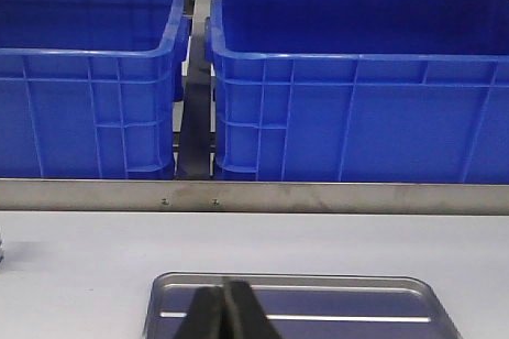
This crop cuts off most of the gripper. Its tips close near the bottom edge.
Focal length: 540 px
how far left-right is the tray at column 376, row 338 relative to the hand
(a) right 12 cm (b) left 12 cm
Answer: a
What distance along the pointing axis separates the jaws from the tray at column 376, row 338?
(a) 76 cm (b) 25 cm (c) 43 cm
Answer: b
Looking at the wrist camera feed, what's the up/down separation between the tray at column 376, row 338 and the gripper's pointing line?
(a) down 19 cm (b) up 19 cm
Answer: a
